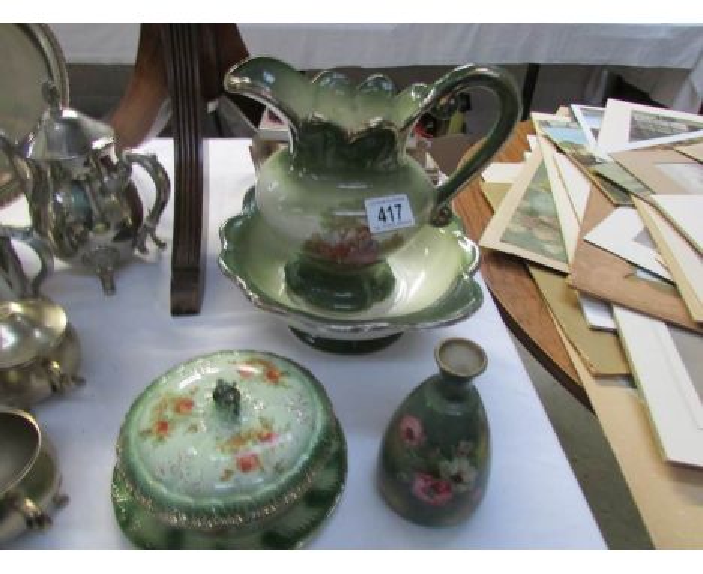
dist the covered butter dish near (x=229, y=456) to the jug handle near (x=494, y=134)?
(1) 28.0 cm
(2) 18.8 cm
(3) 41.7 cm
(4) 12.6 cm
3

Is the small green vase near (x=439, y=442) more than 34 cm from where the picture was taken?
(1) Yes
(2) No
1

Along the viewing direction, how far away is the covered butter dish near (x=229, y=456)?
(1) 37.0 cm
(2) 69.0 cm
2

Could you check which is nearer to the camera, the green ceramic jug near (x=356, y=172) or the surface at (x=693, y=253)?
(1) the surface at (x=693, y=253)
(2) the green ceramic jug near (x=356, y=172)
2

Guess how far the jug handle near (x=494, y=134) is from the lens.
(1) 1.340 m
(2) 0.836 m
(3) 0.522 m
2

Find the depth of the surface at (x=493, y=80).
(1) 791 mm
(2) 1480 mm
1

